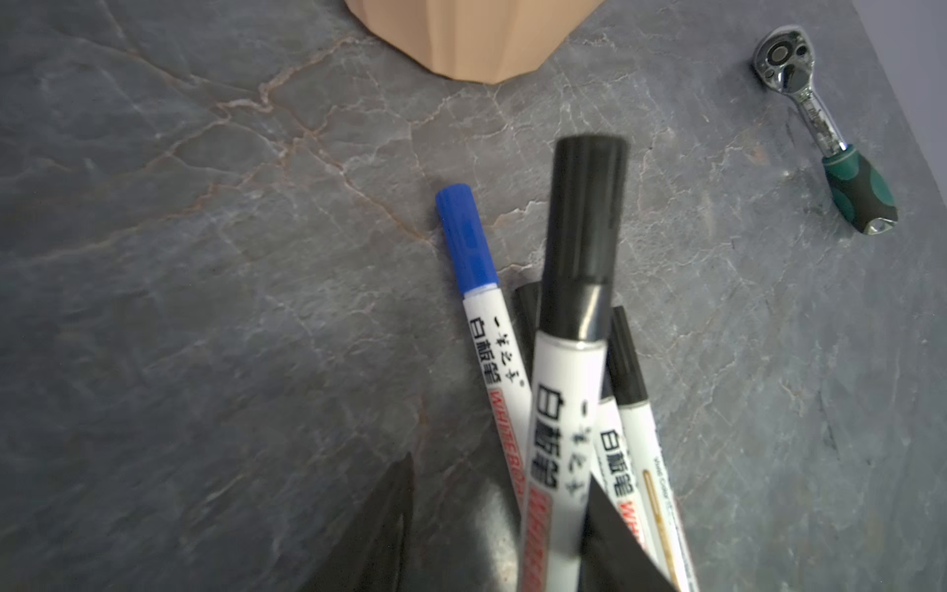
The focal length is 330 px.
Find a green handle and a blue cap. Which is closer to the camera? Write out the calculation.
Green handle: at (859, 191), depth ≈ 22.7 cm
Blue cap: at (464, 240), depth ≈ 11.1 cm
Depths: 11.1 < 22.7
Closer to the camera: blue cap
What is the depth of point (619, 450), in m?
0.12
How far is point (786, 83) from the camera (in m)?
0.23
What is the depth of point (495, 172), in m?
0.14
